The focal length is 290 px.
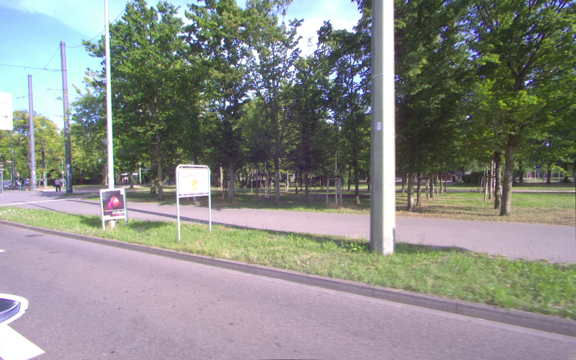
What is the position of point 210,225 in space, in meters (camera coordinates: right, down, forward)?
(-2.29, 1.14, 8.67)

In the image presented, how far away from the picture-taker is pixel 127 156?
1908cm

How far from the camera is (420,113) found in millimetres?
8877

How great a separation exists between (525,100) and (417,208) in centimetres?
576

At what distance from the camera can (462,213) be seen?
10.3 meters

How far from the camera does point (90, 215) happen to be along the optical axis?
11311mm

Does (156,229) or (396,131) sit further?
(156,229)

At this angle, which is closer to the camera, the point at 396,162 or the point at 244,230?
the point at 396,162

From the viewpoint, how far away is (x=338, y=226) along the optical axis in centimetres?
822

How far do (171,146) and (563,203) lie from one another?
21433mm

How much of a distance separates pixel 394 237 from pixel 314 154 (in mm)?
11456

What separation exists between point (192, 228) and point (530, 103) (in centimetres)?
931

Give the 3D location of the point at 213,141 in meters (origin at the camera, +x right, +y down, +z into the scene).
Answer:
(-3.72, -2.08, 14.56)

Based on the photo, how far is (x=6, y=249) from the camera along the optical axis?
696 cm

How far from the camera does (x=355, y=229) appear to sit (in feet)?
25.5

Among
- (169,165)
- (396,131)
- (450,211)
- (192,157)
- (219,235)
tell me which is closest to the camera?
(396,131)

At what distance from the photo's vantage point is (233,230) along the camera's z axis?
7.46 m

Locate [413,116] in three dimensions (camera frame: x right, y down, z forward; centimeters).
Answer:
(452, -239, 1064)

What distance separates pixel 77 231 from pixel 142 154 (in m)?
10.7

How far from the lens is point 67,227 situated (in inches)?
364

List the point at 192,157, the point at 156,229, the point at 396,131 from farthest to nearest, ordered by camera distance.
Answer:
the point at 192,157 > the point at 156,229 > the point at 396,131

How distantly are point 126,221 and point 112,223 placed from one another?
0.38m

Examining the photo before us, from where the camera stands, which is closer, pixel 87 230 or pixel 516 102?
pixel 516 102
